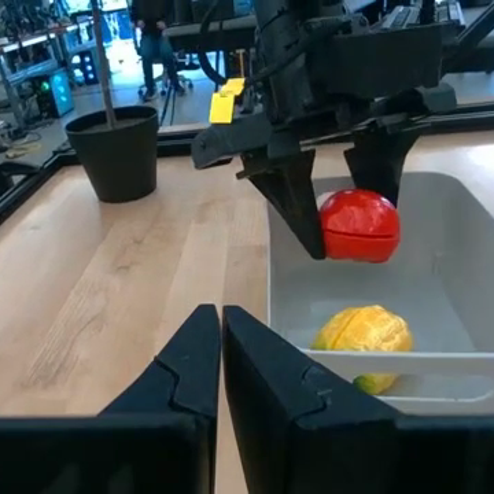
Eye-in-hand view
[INFO] the red round produce at (x=360, y=225) width estimate (cm): 4.8
[INFO] the yellow produce at (x=364, y=334) depth estimate (cm): 25.2
[INFO] distance the tupperware at (x=453, y=342) to the red round produce at (x=360, y=225) (cm): 9.6
